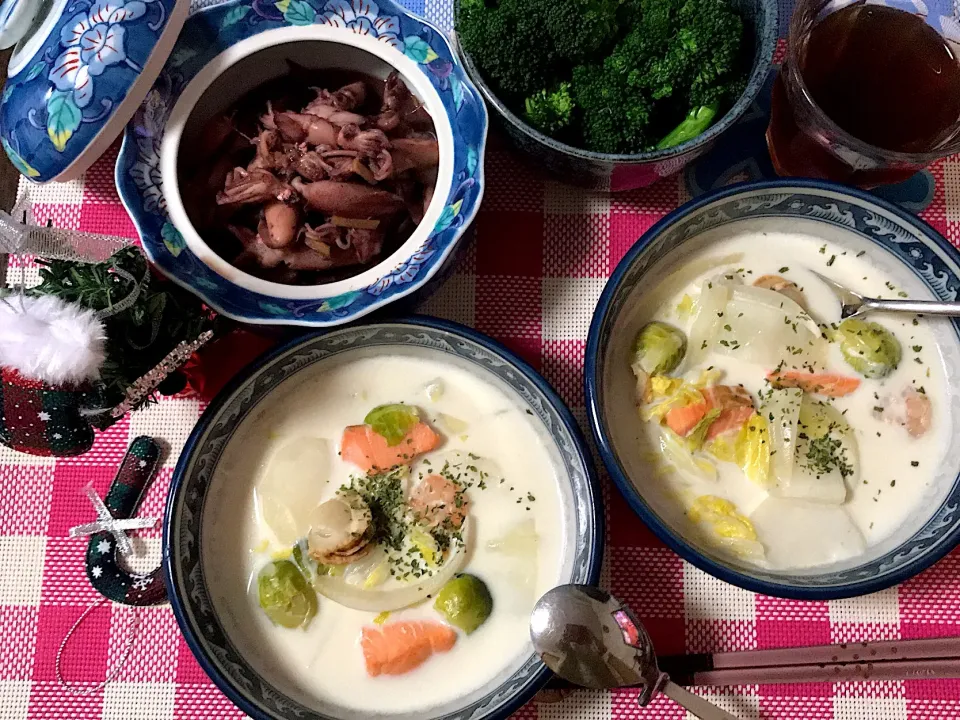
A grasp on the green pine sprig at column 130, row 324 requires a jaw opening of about 0.05 meters.
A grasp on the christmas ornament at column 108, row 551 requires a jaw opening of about 0.04 meters.
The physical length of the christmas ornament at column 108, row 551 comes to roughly 0.11 meters.
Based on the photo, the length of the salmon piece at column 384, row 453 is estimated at 0.04 meters.
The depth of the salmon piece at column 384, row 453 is 0.46 meters.
